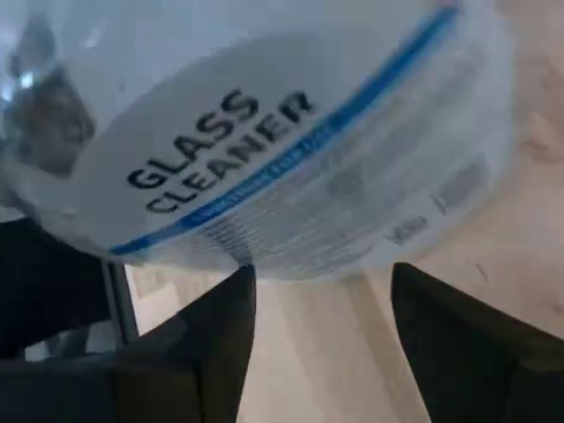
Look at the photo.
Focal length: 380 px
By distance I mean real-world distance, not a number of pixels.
the spot at pixel <401, 275> to the spot at pixel <139, 282> straight line: 18.0 cm.
distance the spot at pixel <529, 173> to the spot at pixel <262, 381>: 14.3 cm.
the spot at pixel <383, 282> depth: 15.8 cm.
the spot at pixel <260, 395> camera distance: 17.7 cm.
point-to-point distance the spot at pixel <383, 282>–the spot at pixel <260, 395>: 7.9 cm.
